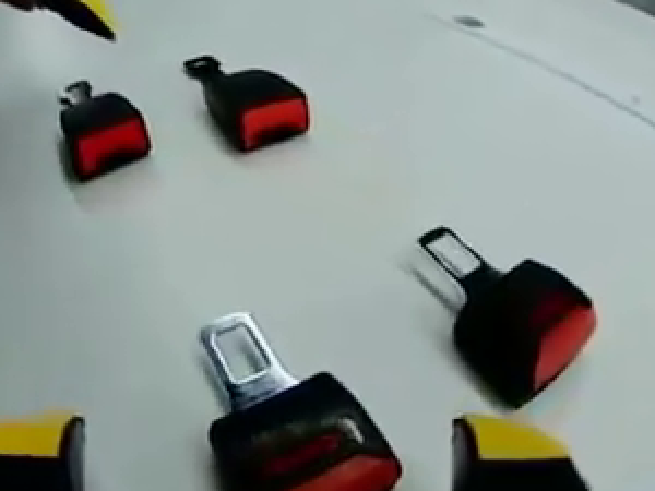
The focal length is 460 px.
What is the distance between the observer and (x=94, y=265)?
0.204 meters

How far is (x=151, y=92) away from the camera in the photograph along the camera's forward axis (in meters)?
0.330

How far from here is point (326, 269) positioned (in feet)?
0.694

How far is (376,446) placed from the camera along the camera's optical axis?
125mm

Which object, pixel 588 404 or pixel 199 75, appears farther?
pixel 199 75

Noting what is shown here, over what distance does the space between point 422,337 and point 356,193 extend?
0.308ft

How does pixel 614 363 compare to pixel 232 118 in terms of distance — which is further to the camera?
pixel 232 118

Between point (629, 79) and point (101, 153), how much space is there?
522mm

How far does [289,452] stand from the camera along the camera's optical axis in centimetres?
12.3

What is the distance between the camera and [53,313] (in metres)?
0.182

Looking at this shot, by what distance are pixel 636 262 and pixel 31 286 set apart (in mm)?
324

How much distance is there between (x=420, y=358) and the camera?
0.592 ft

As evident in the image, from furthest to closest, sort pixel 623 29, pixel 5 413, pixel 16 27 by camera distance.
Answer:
pixel 623 29 > pixel 16 27 > pixel 5 413

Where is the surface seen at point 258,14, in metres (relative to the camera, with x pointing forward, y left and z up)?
(0.471, 0.071, 0.261)

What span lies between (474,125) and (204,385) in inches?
9.79

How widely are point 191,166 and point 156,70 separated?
15.8 cm

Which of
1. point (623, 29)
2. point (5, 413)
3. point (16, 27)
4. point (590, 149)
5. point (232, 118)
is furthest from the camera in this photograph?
point (623, 29)

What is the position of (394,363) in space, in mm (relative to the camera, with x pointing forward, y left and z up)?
(179, -27, -47)

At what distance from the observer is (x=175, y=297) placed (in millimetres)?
194

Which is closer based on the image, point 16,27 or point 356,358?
point 356,358

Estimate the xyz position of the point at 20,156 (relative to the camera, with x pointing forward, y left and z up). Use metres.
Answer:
(0.267, 0.213, 0.062)

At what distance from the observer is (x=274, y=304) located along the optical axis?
0.643 feet

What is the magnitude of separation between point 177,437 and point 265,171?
15.8 cm
